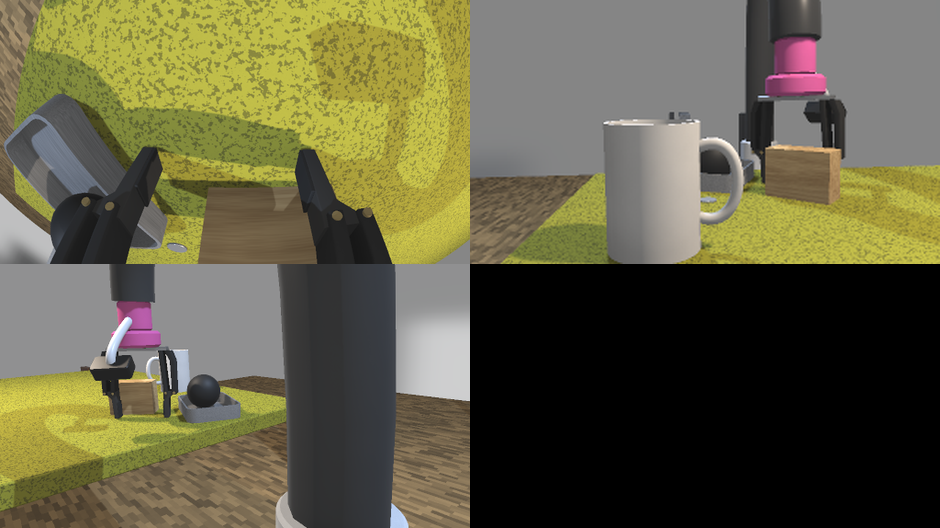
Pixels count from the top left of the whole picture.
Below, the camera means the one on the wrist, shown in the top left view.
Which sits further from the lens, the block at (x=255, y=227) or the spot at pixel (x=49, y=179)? I think the spot at pixel (x=49, y=179).
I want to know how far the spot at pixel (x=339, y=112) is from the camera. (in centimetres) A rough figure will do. About 10 cm from the camera.
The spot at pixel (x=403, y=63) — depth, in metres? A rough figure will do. 0.08 m from the camera.
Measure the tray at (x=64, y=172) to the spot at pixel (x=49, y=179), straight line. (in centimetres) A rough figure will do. Close to 3 cm.
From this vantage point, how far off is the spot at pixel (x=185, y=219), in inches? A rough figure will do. Close to 6 in.
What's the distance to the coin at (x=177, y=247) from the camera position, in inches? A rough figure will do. Looks like 8 in.
